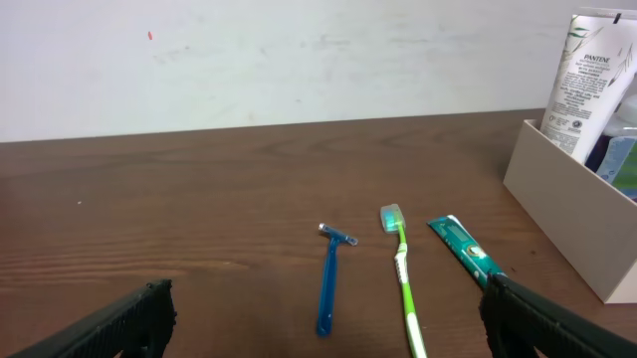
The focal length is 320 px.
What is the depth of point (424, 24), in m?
0.54
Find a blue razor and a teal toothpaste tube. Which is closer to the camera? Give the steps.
Blue razor: at (339, 238), depth: about 34.9 cm
Teal toothpaste tube: at (476, 262), depth: about 30.0 cm
Comparison: 30.0 < 34.9
Closer to the camera: teal toothpaste tube
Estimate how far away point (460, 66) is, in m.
0.58
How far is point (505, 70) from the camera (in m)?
0.59
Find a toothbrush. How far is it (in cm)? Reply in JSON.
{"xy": [392, 219], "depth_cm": 35.8}
